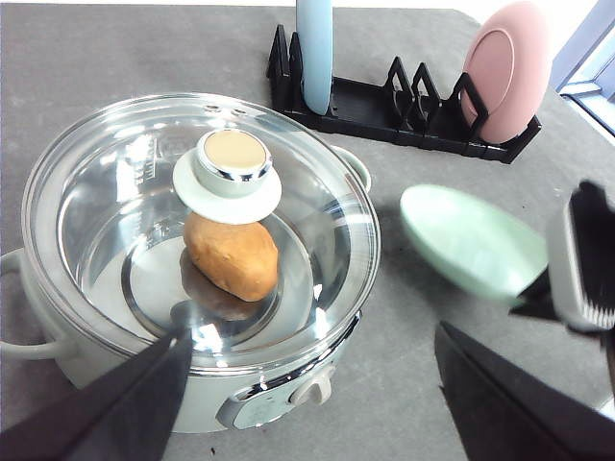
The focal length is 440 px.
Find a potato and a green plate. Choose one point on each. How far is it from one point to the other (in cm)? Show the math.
Potato: at (235, 256), depth ≈ 34.0 cm
Green plate: at (475, 244), depth ≈ 48.3 cm
Difference across the image ≈ 23.7 cm
Depth difference = 48.3 - 34.0 = 14.3 cm
Total distance = √(difference across the image² + depth difference²) = √(23.7² + 14.3²) = 27.7 cm
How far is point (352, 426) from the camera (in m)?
0.391
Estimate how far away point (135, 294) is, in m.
0.359
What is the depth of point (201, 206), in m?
0.272
